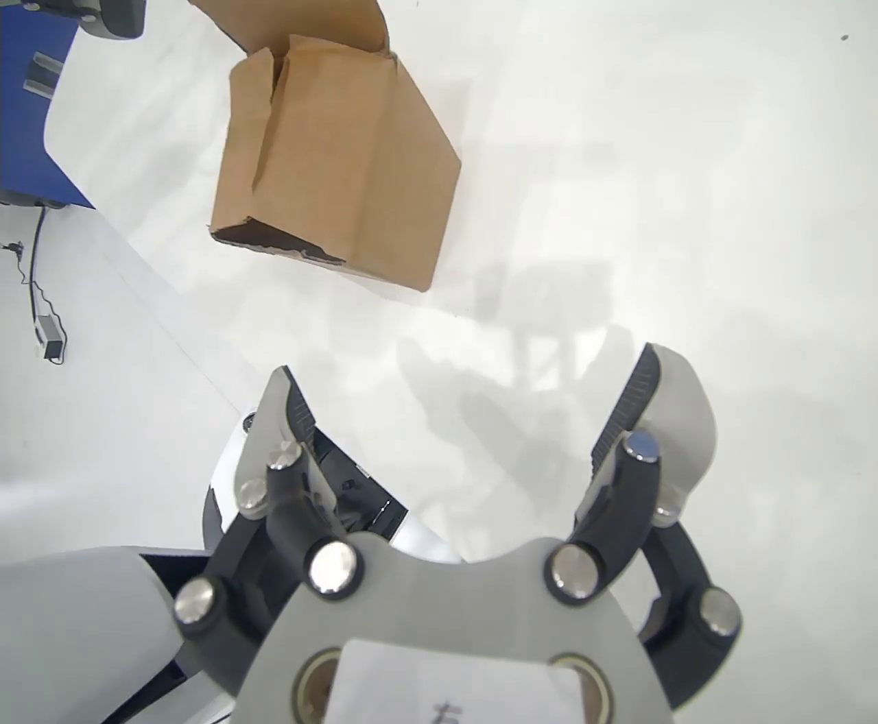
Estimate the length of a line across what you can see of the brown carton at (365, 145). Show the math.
Actual size ≈ 10.5 cm
Endpoints: (226, 145), (451, 145)
Apparent size = 451 − 226 = 225 px
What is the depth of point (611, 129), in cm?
16.4
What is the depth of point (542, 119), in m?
0.175
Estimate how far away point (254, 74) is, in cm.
13.1
